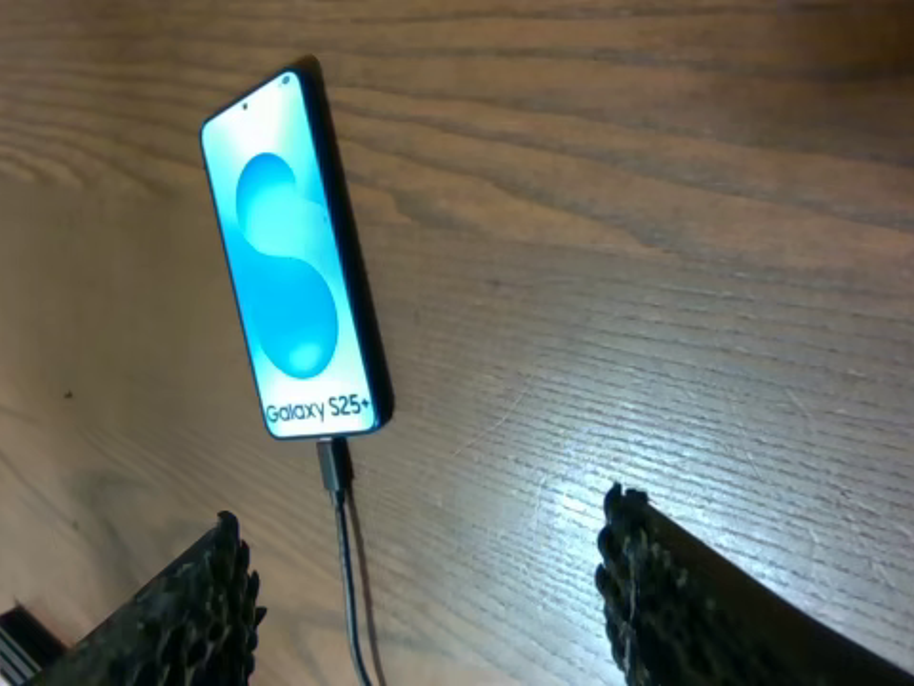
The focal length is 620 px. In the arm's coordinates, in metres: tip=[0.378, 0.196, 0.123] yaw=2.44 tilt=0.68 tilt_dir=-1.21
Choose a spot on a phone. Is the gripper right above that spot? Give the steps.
Phone: at (273, 164)
Going straight down, the gripper lands at: (641, 409)
Error right in the image ~ -0.157 m
Error up in the image ~ 0.090 m
Image right, in the arm's axes = (cos(yaw), sin(yaw)) = (cos(2.44), sin(2.44)) = (-0.764, 0.645)
Image up, in the arm's axes = (-sin(yaw), cos(yaw)) = (-0.645, -0.764)
Move = error right * image right + error up * image up = -0.157 * (-0.764, 0.645) + 0.090 * (-0.645, -0.764) = (0.062, -0.170) m
Target = tip + move = (0.378, 0.196) + (0.062, -0.170) = (0.440, 0.026) m
Distance to move = sqrt(0.062**2 + (-0.170)**2) = 0.181 m
Lined up (within 0.02 m)? 0.181 >= 0.02, so no
